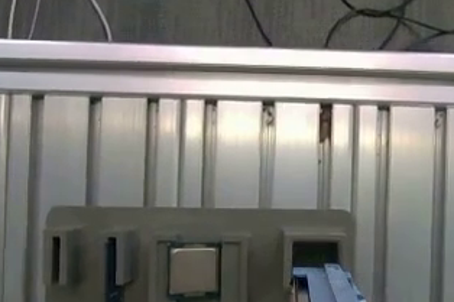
Give your best guess for how wide the small square chip is.
Answer: Roughly 3.1 cm.
